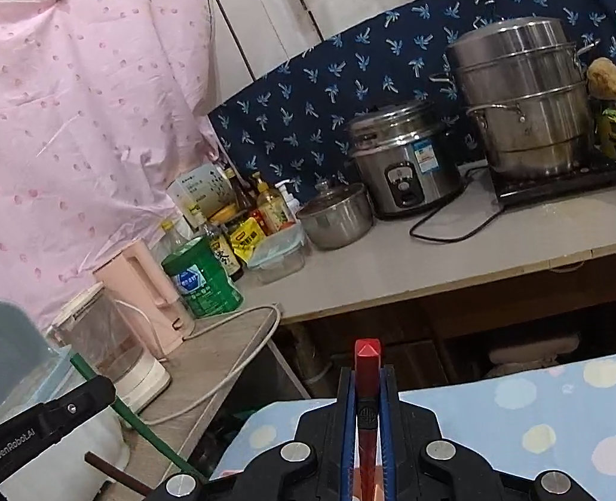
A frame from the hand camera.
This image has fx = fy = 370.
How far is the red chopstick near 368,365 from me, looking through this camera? ~10.2 centimetres
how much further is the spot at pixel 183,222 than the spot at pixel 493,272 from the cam ~62.8 centimetres
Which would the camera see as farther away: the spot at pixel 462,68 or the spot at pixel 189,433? the spot at pixel 462,68
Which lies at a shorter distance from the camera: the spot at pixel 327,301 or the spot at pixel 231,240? the spot at pixel 327,301
